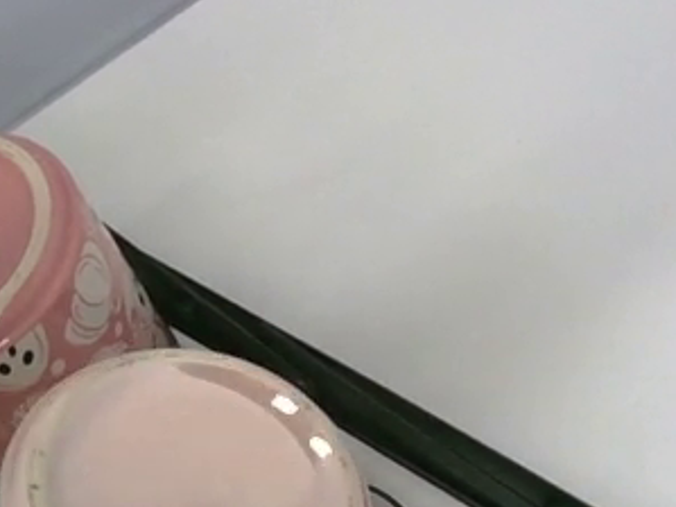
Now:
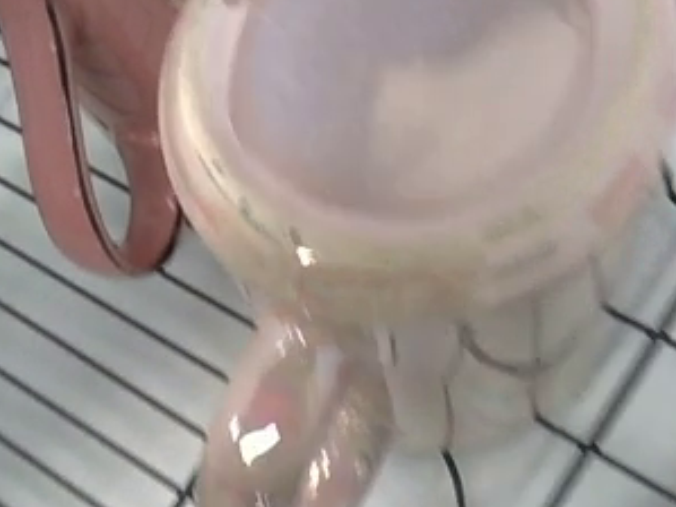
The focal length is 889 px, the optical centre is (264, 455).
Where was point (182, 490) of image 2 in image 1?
out of view
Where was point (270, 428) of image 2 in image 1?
out of view
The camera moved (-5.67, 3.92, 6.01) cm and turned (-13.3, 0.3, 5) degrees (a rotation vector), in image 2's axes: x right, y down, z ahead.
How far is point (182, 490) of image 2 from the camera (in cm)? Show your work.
In image 1: out of view, so can't triangulate
Depth by eye ≈ 26.1 cm
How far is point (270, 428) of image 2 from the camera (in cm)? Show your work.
In image 1: out of view, so can't triangulate
Depth by eye ≈ 15.3 cm
